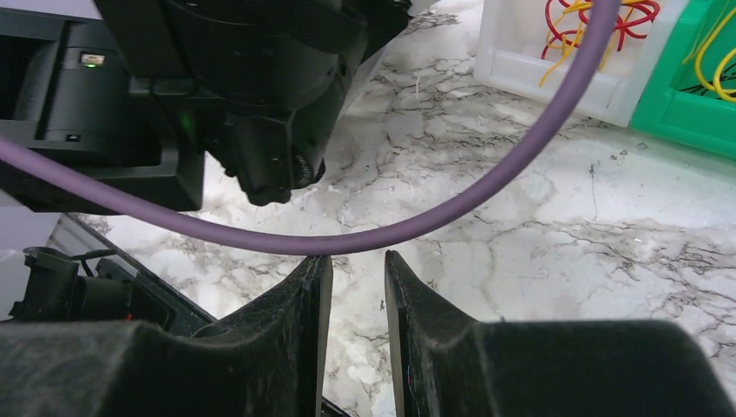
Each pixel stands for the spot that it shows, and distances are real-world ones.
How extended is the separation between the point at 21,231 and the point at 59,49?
0.664 m

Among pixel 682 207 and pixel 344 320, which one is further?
pixel 344 320

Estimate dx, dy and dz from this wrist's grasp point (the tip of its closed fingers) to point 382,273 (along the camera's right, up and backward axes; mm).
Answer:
(16, -36, -184)

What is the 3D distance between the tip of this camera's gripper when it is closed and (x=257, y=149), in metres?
0.062

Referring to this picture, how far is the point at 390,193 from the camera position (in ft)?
1.162

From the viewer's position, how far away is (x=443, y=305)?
9.0 cm

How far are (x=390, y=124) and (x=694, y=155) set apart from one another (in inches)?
9.49

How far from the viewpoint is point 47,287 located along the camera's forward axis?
0.388 metres

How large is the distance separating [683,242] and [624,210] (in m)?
0.038

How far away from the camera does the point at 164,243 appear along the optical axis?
1.623ft

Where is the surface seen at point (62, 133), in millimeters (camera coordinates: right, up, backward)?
(-113, 28, -136)

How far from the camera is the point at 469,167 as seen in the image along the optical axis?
0.324 m

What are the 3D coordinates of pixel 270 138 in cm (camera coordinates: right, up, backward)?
(-4.0, 2.9, -15.1)

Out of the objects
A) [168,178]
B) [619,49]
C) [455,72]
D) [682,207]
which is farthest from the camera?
[455,72]

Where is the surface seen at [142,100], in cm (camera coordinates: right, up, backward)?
(-8.0, 3.9, -13.1)

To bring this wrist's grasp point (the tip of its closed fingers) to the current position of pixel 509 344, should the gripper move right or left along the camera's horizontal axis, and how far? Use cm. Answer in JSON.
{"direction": "right", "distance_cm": 1.7}

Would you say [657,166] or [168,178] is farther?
[657,166]

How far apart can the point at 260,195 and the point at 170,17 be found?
0.295ft

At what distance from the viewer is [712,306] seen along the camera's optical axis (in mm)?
224

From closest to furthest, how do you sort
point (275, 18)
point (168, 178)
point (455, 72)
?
point (275, 18)
point (168, 178)
point (455, 72)

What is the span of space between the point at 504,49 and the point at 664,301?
0.216 metres

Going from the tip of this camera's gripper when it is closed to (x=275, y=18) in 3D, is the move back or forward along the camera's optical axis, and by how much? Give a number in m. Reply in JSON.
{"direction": "back", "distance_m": 0.044}

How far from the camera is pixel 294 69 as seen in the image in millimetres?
126

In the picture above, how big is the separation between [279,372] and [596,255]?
260 millimetres

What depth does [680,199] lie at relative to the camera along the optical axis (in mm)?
247

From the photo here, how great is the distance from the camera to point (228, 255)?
0.432 meters
